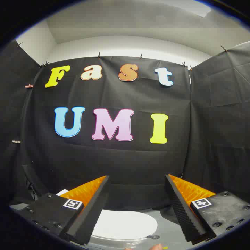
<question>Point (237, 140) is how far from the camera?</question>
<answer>Roughly 47.9 cm from the viewpoint.</answer>
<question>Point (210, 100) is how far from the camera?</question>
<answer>Roughly 75.3 cm from the viewpoint.</answer>
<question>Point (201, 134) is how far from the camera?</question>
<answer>Roughly 84.0 cm from the viewpoint.</answer>
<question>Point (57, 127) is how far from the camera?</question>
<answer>Roughly 93.4 cm from the viewpoint.</answer>
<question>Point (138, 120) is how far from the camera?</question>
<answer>Roughly 98.1 cm from the viewpoint.</answer>
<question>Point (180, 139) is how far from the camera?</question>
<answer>Roughly 96.2 cm from the viewpoint.</answer>
